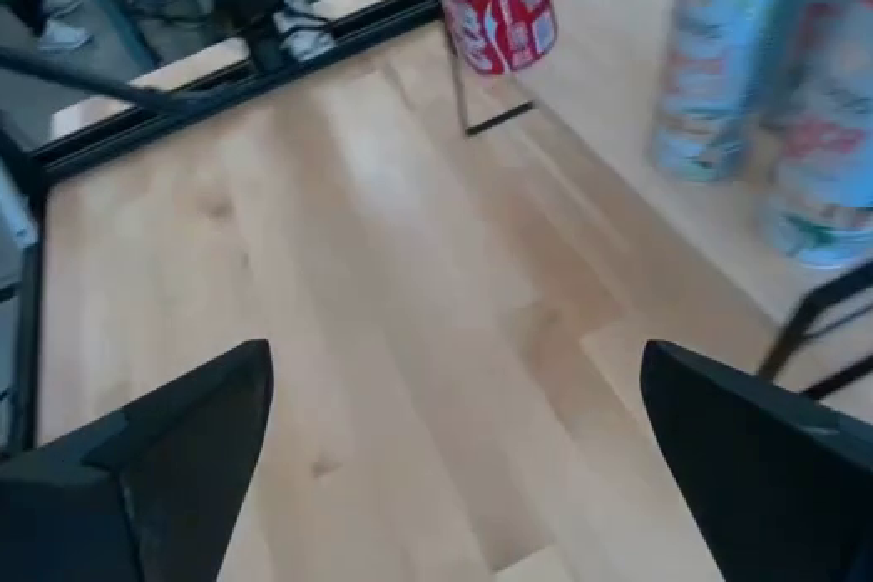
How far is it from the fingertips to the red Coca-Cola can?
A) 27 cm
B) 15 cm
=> A)
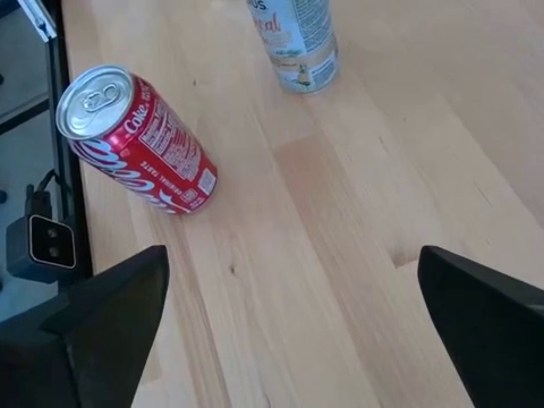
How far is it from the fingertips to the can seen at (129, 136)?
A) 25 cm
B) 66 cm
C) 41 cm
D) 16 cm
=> D)
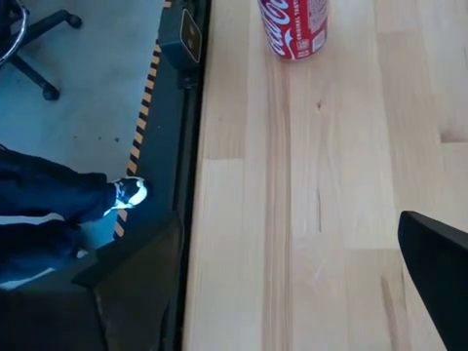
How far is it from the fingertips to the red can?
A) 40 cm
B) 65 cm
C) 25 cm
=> C)
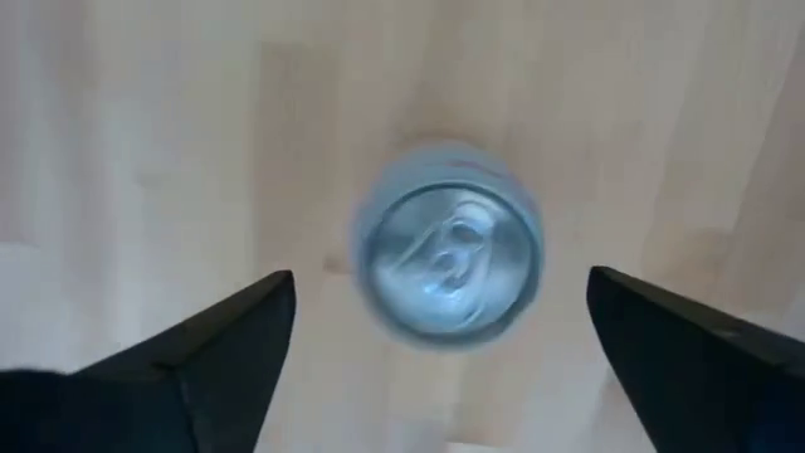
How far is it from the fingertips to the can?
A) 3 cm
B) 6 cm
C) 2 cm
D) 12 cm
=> C)
